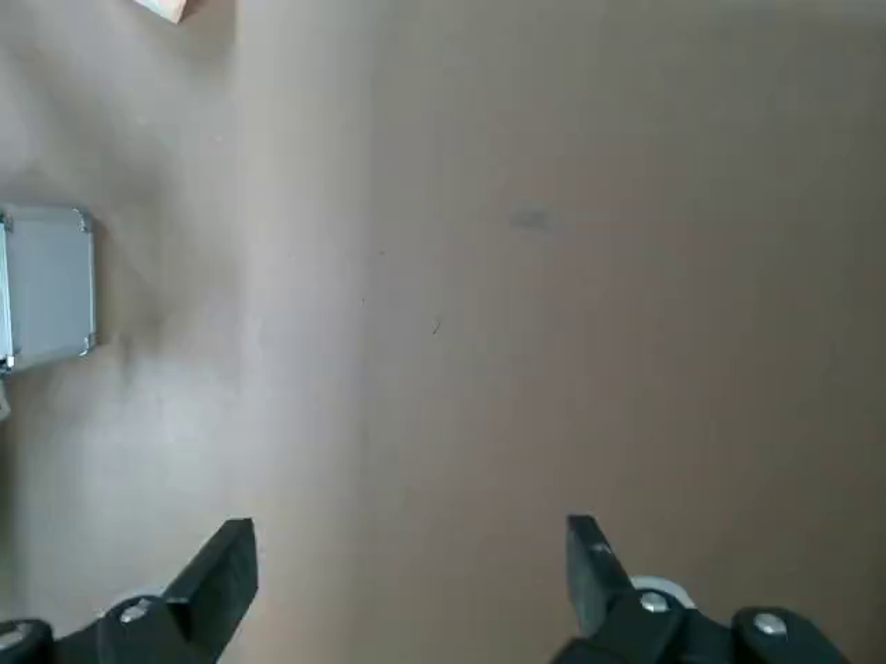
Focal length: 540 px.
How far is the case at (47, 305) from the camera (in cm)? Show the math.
Real size ~ 15.4 cm
Endpoints: (47, 208), (47, 361)
Size in the image = 361 - 208 = 153 px
Distance from the camera = focal length * real size / size in the image = 540 * 15.4 / 153 = 54.4 cm
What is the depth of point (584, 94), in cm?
53.6
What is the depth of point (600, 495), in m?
0.60
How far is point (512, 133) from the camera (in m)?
0.55
